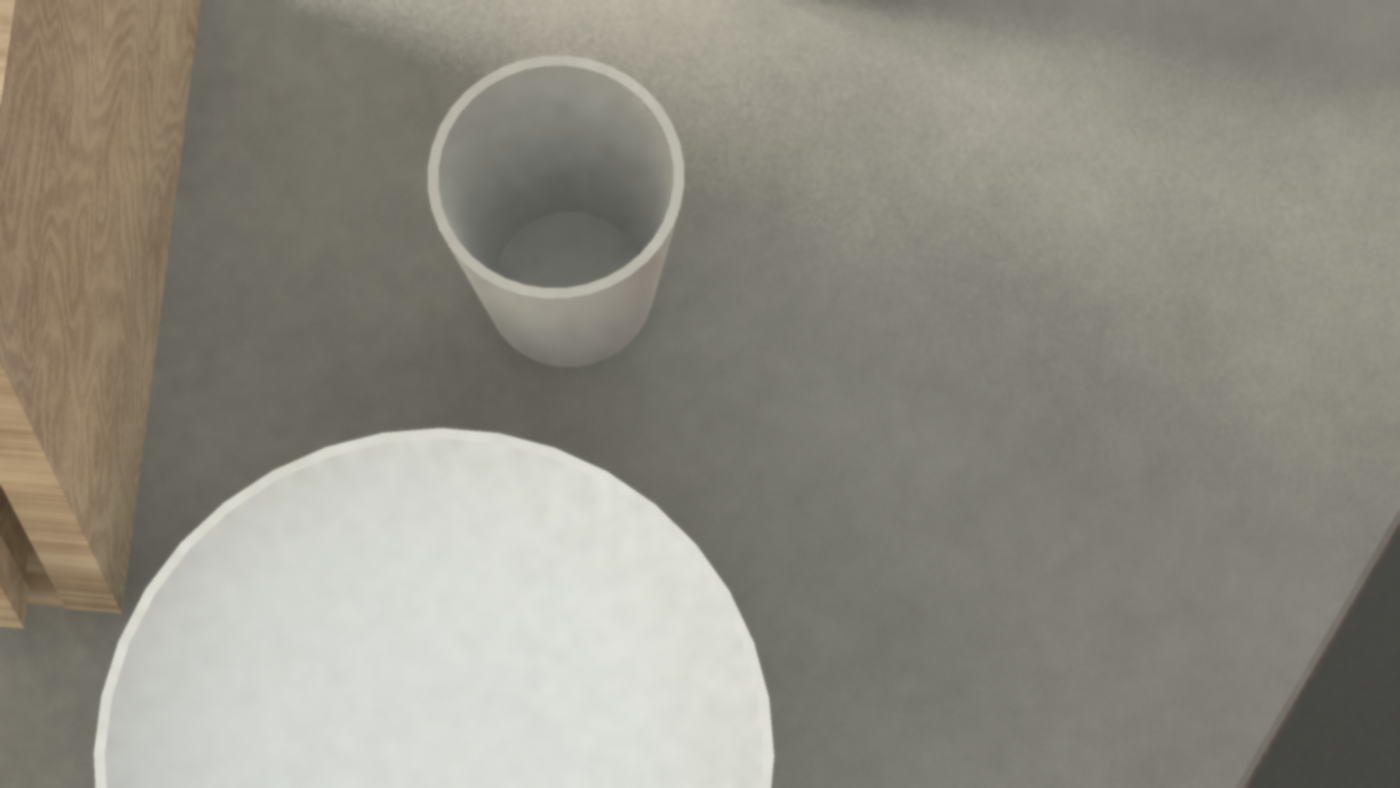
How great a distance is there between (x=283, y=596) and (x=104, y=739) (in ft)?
0.27

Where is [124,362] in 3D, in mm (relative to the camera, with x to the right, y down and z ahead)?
(-167, -9, 1533)

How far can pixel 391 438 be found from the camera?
1.51 meters

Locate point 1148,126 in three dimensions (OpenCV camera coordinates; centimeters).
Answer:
(13.7, -8.1, 160.9)

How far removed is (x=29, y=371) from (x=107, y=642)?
21.3 cm

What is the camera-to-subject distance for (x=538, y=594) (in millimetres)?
1552

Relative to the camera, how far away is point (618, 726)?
1549mm

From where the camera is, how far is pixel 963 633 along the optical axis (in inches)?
61.58

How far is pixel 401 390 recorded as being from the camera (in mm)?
1588

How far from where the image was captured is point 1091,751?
5.096 ft

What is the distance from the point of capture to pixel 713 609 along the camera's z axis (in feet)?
4.95

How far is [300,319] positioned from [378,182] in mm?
49

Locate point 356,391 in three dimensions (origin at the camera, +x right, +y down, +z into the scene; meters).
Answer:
(-0.103, -0.001, 1.589)

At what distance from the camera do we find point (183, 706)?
1528mm

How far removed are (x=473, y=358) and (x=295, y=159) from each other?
0.276 feet

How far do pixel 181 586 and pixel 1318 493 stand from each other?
13.38 inches

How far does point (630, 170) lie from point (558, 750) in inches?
6.76

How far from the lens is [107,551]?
1.53m

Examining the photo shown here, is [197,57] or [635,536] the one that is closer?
[635,536]
